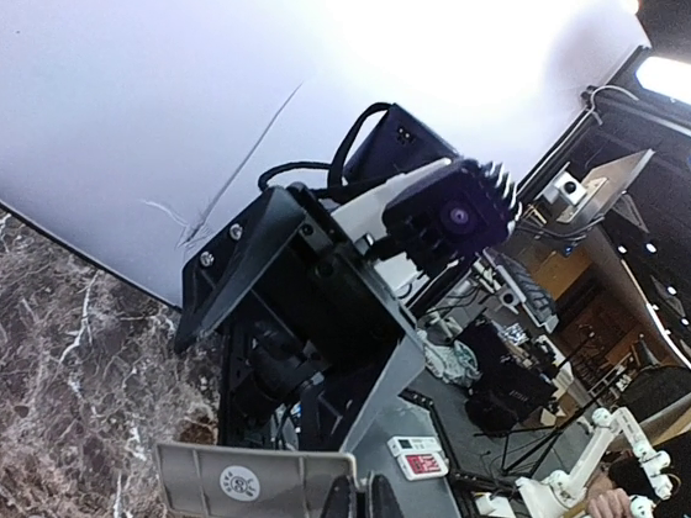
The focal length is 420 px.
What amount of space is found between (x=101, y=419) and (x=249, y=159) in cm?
42.3

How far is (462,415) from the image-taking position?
10.268 feet

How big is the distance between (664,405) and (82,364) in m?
2.87

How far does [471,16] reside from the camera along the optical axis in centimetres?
56.9

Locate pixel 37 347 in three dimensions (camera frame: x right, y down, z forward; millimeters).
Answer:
(-363, 101, 401)

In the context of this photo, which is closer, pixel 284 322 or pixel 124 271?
pixel 284 322

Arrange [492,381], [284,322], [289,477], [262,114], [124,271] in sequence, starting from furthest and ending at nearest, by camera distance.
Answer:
1. [492,381]
2. [124,271]
3. [262,114]
4. [284,322]
5. [289,477]

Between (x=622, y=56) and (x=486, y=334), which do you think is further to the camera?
(x=486, y=334)

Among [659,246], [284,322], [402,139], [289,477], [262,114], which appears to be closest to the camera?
[289,477]

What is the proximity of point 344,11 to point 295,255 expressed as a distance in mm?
492

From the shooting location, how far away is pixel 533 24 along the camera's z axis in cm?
58.3

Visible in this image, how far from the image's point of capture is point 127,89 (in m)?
0.54

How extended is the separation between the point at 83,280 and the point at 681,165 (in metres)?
4.25

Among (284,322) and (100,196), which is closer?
(284,322)

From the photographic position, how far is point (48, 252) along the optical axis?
0.52 m

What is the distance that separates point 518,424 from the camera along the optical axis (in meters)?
3.32

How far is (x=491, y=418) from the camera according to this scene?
10.471 ft

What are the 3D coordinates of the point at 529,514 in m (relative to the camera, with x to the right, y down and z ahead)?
(0.446, 0.618, 0.829)

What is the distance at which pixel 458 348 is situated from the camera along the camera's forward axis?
3734mm

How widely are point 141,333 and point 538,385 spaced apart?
370.1 centimetres

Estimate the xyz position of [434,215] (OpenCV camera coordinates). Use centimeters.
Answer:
(3.7, -1.8, 17.2)

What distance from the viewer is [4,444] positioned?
28.8 cm

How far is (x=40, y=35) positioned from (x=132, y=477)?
2.061 ft
